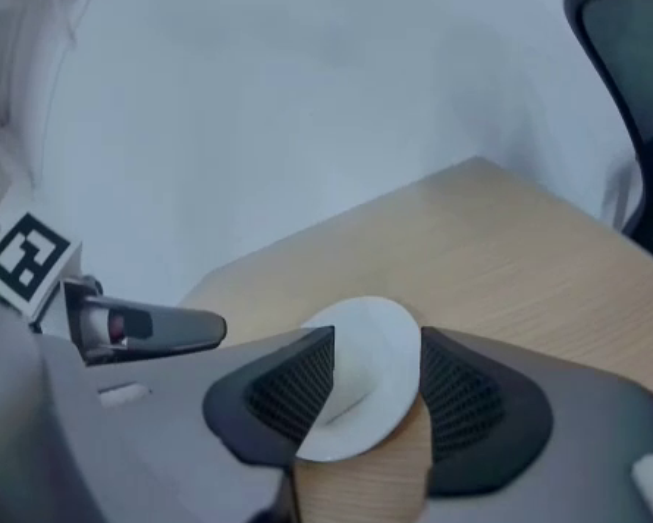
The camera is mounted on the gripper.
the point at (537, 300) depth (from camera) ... 115 millimetres
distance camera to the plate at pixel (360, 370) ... 176 millimetres
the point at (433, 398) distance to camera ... 95 millimetres
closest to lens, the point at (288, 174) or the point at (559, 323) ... The point at (559, 323)
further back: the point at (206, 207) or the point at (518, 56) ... The point at (206, 207)
